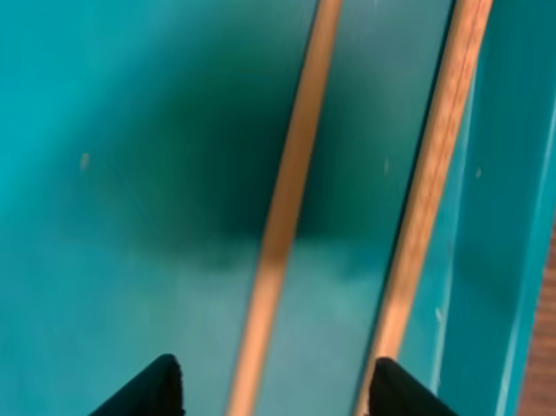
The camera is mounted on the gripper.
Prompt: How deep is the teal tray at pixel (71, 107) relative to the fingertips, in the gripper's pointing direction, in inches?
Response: About 1.6 inches.

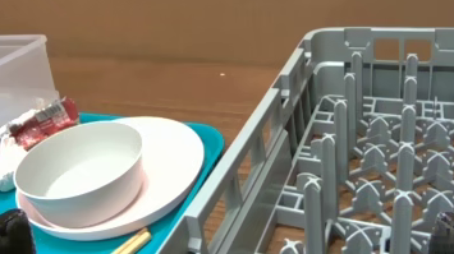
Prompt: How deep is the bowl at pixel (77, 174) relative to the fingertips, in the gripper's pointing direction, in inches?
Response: About 11.0 inches.

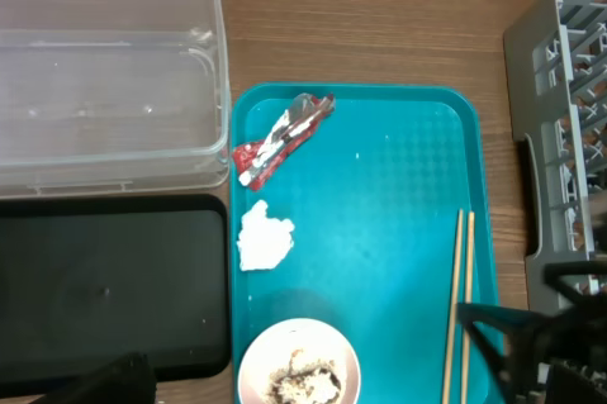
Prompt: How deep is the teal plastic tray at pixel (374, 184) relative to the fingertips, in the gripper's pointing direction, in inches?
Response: About 15.8 inches.

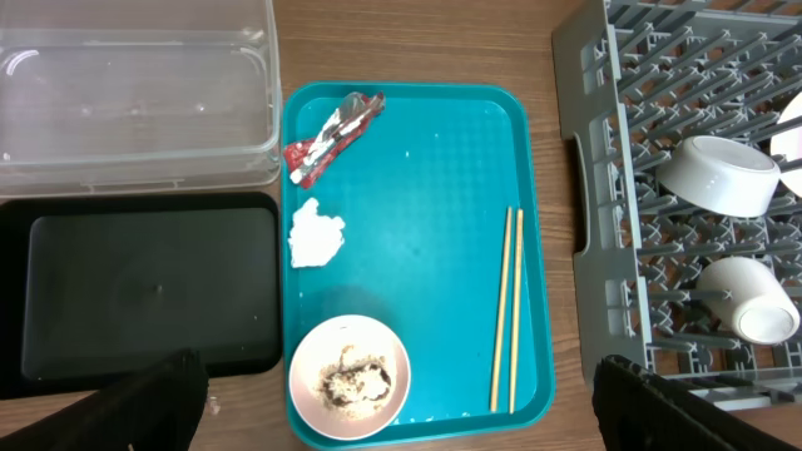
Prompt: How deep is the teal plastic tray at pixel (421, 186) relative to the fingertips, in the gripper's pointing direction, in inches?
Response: About 15.6 inches.

